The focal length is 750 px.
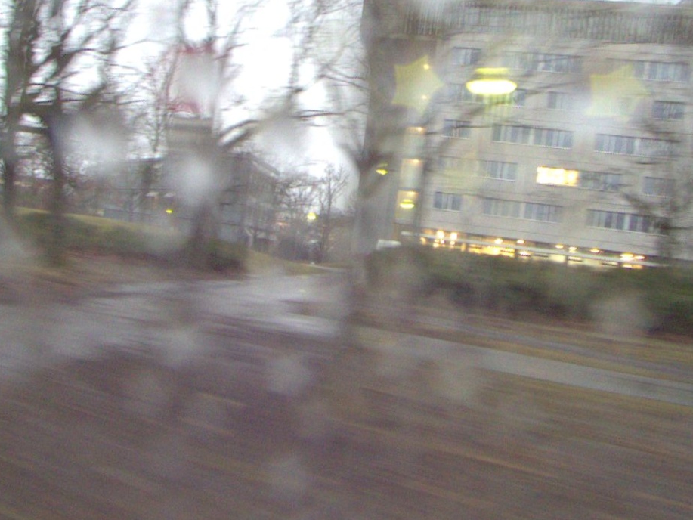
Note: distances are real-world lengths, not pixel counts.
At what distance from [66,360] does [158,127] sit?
2.56 metres

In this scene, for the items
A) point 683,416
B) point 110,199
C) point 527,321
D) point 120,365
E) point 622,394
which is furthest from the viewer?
point 527,321

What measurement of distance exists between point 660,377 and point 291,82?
7751mm

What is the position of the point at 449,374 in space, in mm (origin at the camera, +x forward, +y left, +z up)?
(9032, -1212, -1320)

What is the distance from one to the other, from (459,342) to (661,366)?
12.5ft

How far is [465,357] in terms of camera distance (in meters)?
10.5

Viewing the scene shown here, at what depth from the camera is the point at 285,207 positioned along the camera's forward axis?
6.36 metres

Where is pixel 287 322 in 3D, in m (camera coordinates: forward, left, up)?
(12.32, 0.99, -0.99)

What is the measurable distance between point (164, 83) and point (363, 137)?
1747 mm

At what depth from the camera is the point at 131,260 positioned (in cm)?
616

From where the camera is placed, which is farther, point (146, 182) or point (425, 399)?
point (425, 399)

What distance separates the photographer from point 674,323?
21055 millimetres

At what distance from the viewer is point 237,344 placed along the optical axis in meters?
9.26

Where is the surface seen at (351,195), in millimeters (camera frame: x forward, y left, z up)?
(6128, -32, 511)

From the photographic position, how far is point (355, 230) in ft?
20.0

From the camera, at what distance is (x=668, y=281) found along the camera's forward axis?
71.2ft

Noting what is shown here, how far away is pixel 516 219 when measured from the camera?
77153 millimetres

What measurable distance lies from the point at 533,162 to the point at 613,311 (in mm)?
57739

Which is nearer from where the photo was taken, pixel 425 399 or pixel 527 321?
pixel 425 399

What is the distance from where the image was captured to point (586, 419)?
7379 mm

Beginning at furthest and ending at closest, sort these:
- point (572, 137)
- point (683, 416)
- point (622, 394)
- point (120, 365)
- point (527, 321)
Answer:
point (572, 137), point (527, 321), point (622, 394), point (683, 416), point (120, 365)

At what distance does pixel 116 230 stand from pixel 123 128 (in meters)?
0.83
